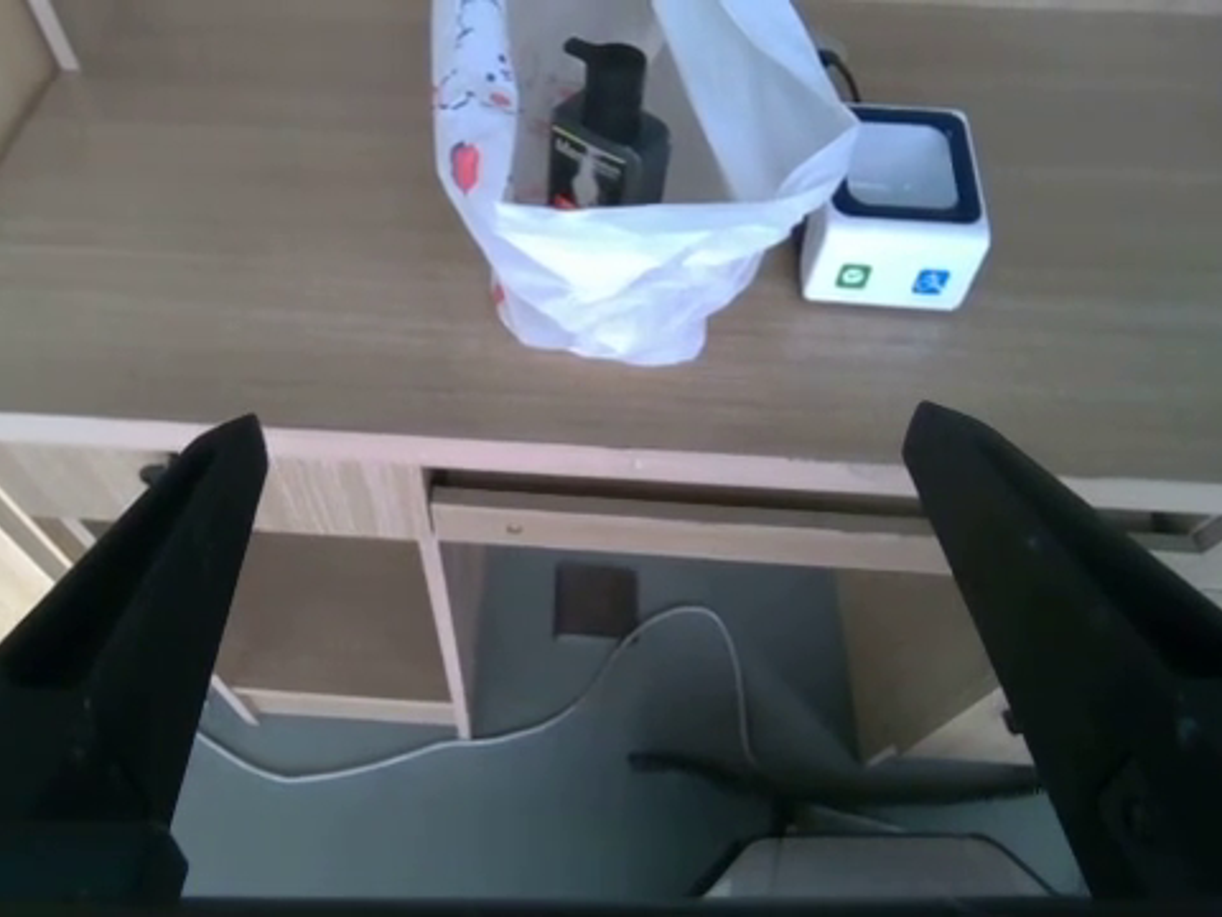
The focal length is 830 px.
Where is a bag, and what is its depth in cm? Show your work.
Location: (614, 276)
Edges: (444, 182), (838, 182)
Apparent span = 838 − 444 = 394 px
Real span ≈ 19.7 cm
Distance = focal length × real span ÷ apparent span = 830 × 19.7 ÷ 394 = 41.5 cm
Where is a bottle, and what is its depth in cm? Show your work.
Location: (609, 136)
Edges: (554, 122), (666, 128)
Apparent span = √((666 − 554)² + (128 − 122)²) = 112 px
Real span ≈ 6.0 cm
Distance = focal length × real span ÷ apparent span = 830 × 6.0 ÷ 112 = 44.5 cm
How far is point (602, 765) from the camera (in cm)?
100.6
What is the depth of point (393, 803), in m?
0.986
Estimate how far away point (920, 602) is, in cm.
90.3
